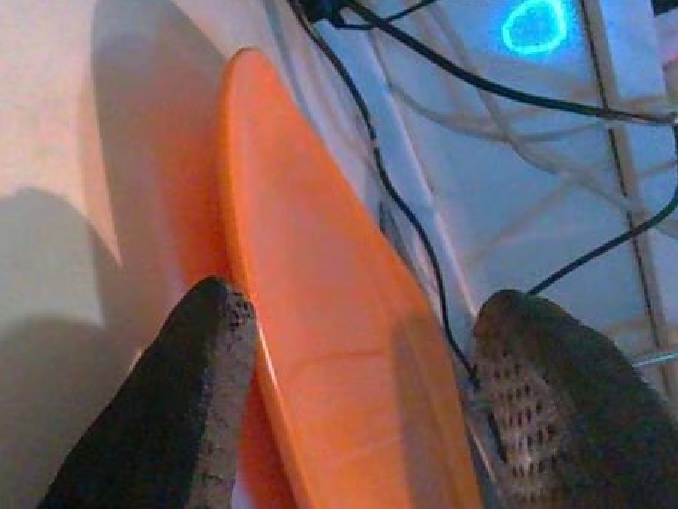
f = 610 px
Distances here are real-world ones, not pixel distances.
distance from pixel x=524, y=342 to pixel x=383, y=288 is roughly 20.0 centimetres
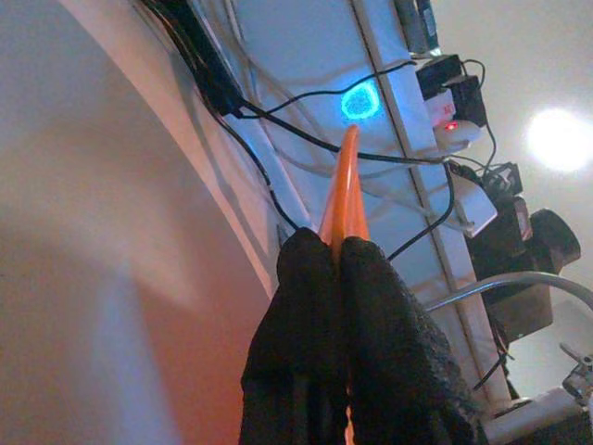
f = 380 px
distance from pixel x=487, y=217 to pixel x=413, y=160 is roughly 15.8 centimetres
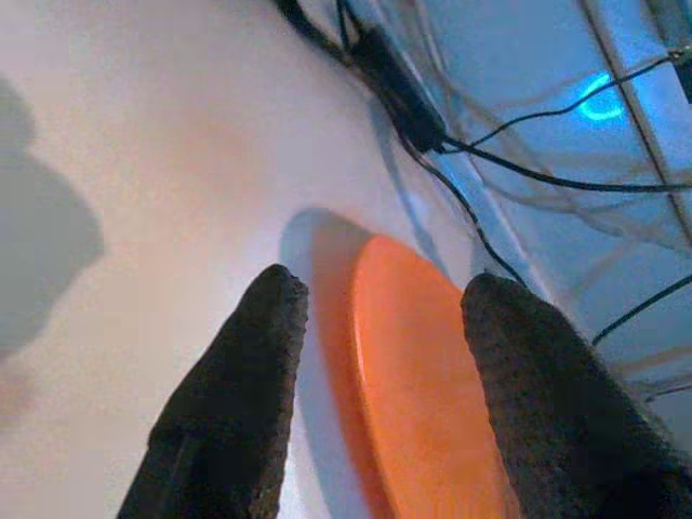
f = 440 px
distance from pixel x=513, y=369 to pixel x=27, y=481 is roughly 10.1 centimetres
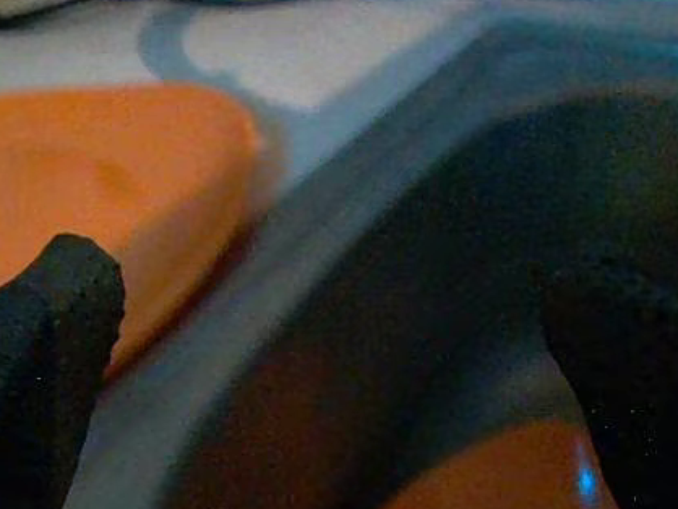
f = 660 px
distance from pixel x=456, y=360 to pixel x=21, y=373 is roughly 27.3 centimetres
